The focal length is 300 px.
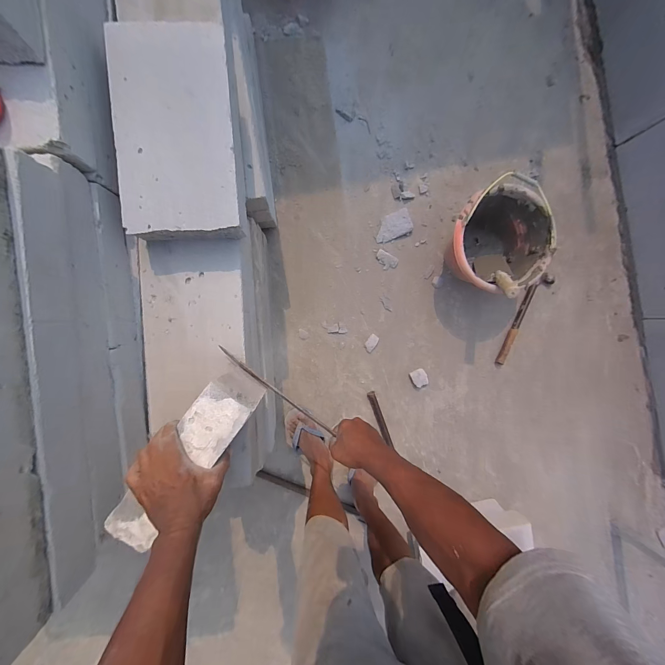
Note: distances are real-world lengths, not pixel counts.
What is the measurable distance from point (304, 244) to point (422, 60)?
728 mm

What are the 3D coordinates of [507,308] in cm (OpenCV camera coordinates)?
(59.7, -8.3, 102.4)

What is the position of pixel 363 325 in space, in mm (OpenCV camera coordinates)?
(103, -22, 1006)

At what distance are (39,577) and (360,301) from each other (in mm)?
879

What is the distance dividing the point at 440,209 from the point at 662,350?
908 millimetres

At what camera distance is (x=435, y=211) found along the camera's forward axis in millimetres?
1011

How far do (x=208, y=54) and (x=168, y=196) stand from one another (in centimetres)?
25.5

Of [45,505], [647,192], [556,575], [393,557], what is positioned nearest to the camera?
[556,575]

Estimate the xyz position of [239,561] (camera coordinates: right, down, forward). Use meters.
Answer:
(-0.315, 0.777, 1.018)

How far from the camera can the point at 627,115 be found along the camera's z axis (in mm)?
992

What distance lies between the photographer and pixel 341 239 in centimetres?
98.8

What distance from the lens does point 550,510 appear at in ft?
3.505

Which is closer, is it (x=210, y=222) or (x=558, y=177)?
(x=210, y=222)

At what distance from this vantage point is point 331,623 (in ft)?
1.586

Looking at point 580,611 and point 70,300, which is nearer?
point 580,611

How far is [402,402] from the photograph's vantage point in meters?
1.032

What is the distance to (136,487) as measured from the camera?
0.397 metres

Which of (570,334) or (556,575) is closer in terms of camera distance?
(556,575)

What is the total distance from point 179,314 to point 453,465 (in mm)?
993

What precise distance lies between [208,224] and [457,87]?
3.309 ft

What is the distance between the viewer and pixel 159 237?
566 mm

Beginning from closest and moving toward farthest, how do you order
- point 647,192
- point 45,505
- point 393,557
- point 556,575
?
point 556,575, point 45,505, point 393,557, point 647,192

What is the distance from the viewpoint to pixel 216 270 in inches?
23.85
